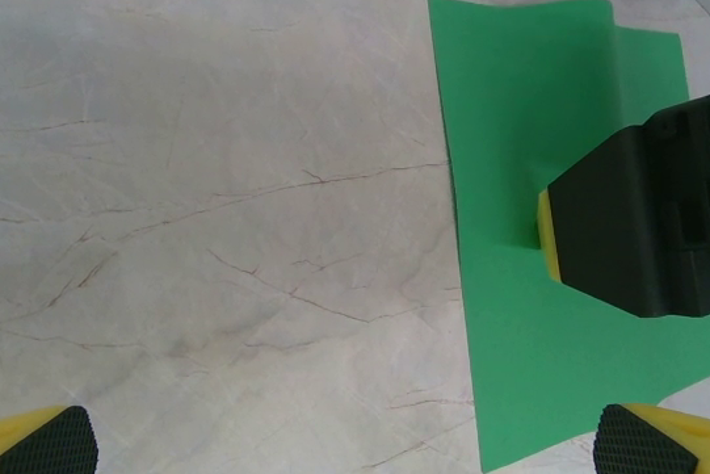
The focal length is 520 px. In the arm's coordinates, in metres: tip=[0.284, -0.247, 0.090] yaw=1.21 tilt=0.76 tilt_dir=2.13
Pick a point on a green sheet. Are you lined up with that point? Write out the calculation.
Green sheet: pixel (540, 80)
Going straight down, the gripper lands at: (222, 381)
Offset right in the picture ≈ 0.142 m
Offset up in the picture ≈ 0.122 m
Picture right, in the arm's axes = (cos(yaw), sin(yaw)) = (cos(1.21), sin(1.21)) = (0.353, 0.936)
Picture up, in the arm's axes = (-sin(yaw), cos(yaw)) = (-0.936, 0.353)
Move = offset right × picture right + offset up × picture up = 0.142 × (0.353, 0.936) + 0.122 × (-0.936, 0.353) = (-0.064, 0.176) m
Goal = tip + move = (0.284, -0.247) + (-0.064, 0.176) = (0.220, -0.071) m
Length of the move = √((-0.064)² + 0.176²) = 0.187 m
Lined up (within 0.02 m)? 0.187 ≥ 0.02, so no
